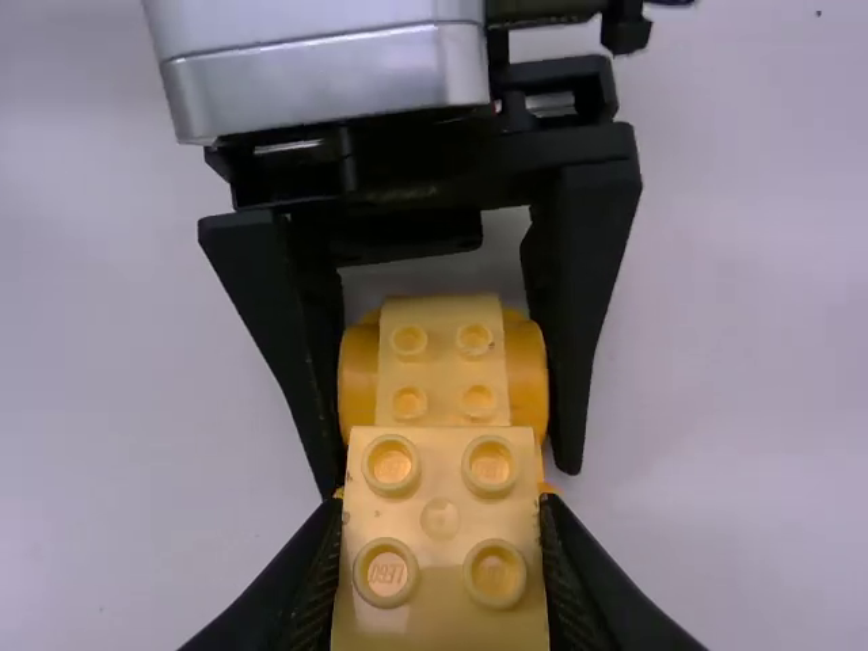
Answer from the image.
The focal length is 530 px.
[request] Where along the depth axis is the small yellow plastic block @ [441, 559], counting from the camera?
[reply] Somewhere near 0.079 m.
